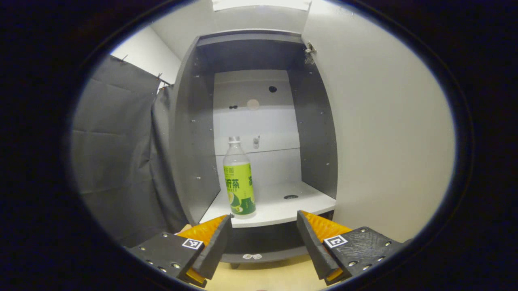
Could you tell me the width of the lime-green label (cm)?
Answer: approximately 5.9 centimetres
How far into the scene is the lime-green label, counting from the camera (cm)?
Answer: approximately 27.0 centimetres
